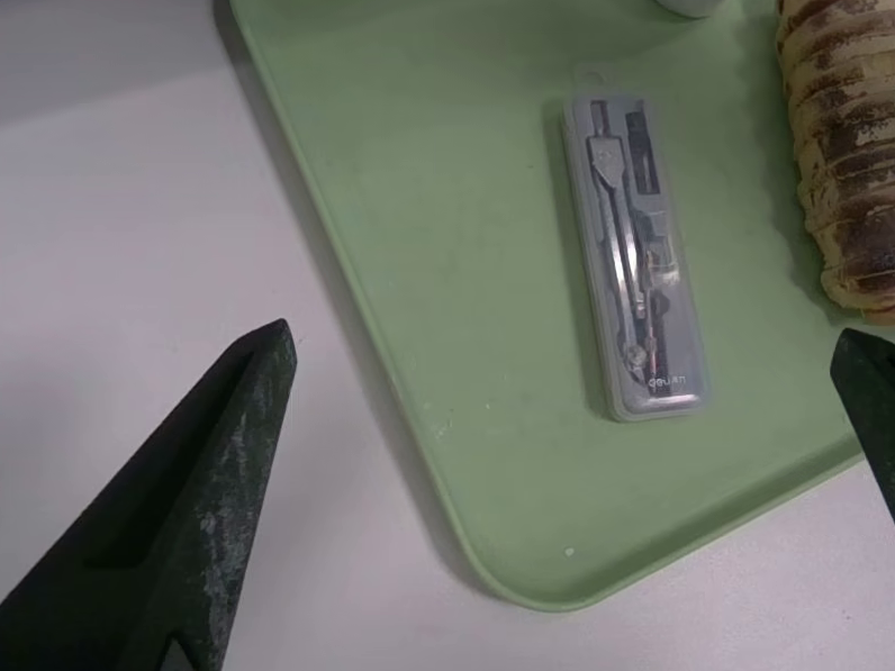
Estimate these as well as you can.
i need the depth for the flat plastic case at pixel (634,254)
Use cm. A rough figure will do. Return JSON.
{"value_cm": 26}
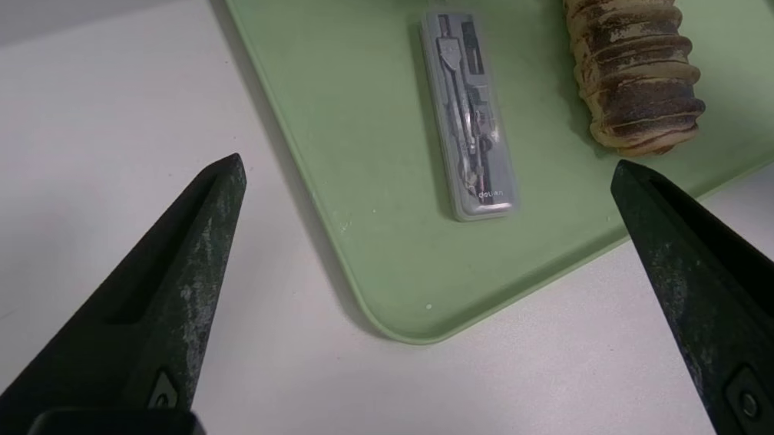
i need the depth for the compass case at pixel (470,116)
Use cm. A rough figure will do. Return JSON.
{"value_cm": 27}
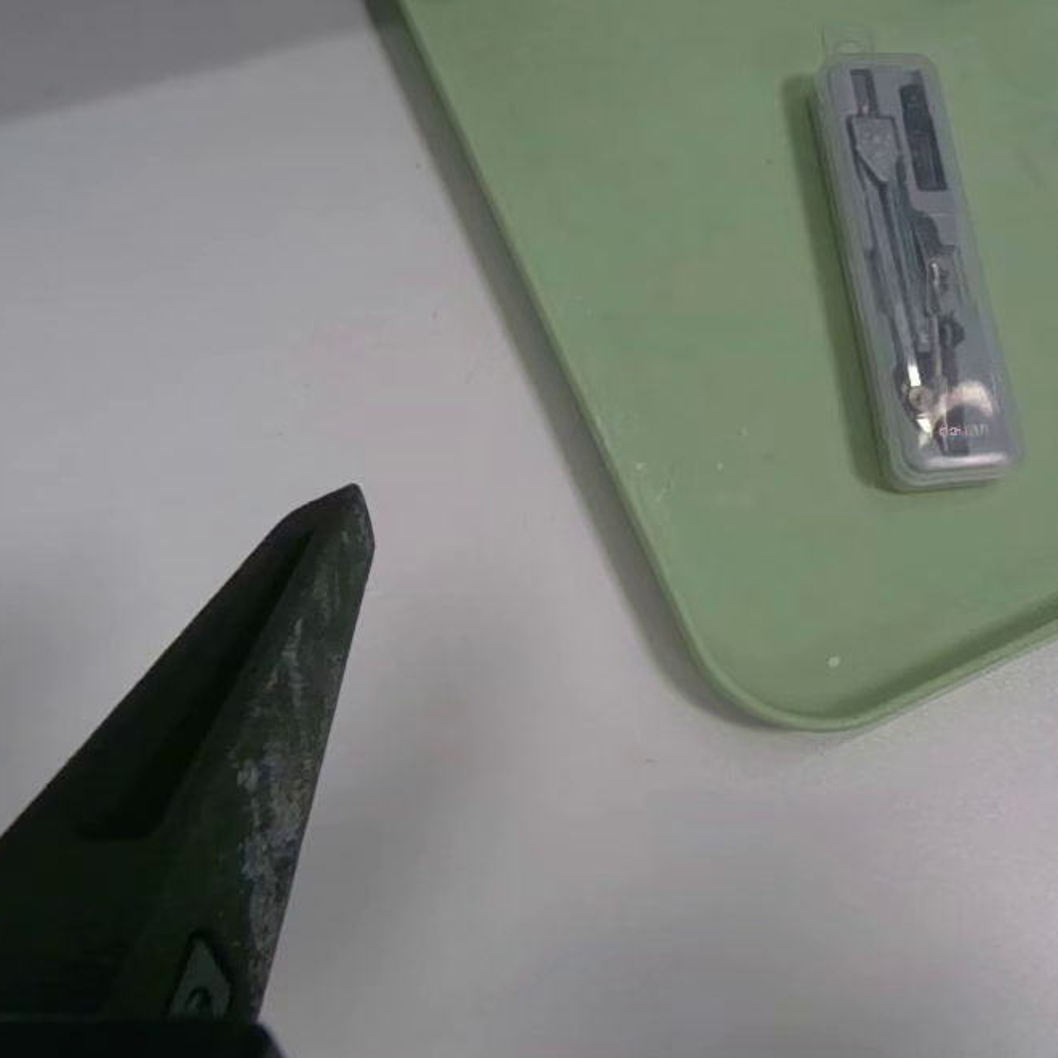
i need the depth for the case at pixel (921,272)
Use cm. A rough figure will do. Return JSON.
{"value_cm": 27}
